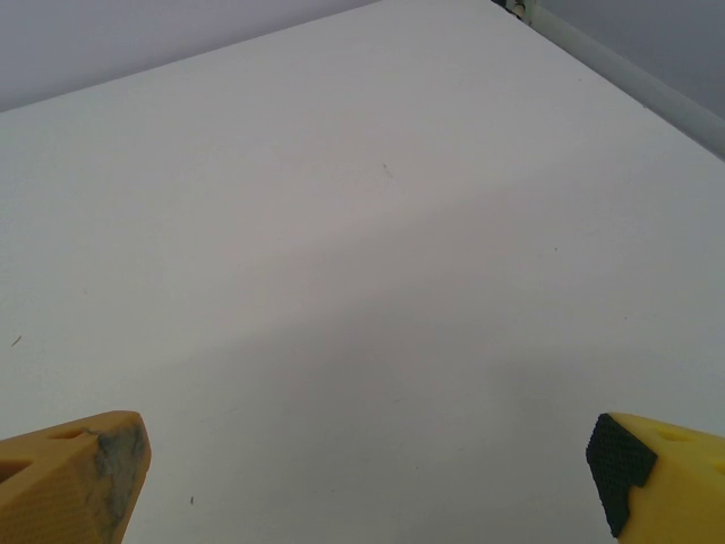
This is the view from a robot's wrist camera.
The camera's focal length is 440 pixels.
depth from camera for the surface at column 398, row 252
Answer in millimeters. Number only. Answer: 213
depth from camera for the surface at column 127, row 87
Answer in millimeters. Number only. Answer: 370
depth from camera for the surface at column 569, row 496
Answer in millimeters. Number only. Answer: 139
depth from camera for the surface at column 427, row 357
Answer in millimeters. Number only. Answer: 176
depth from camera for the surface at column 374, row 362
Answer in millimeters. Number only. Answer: 178
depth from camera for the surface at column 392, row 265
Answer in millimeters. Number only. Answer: 208
